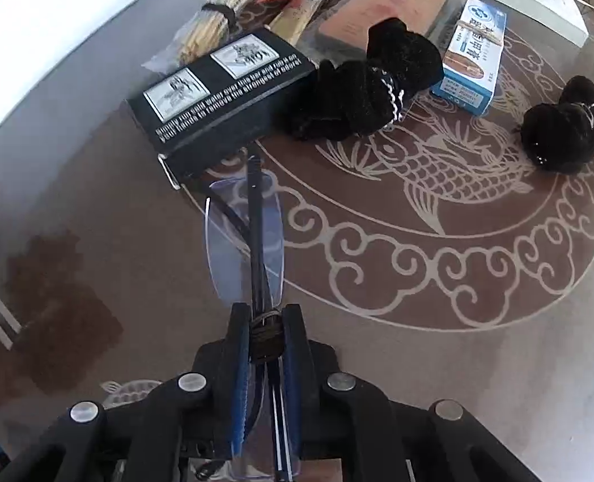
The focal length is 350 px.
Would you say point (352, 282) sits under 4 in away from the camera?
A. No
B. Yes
A. No
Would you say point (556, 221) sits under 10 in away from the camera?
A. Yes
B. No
A. Yes
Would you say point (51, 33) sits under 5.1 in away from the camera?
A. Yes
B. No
B. No
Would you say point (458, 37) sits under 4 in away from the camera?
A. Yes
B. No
B. No
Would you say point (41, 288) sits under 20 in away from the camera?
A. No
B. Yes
B. Yes
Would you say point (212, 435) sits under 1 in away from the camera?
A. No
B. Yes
A. No
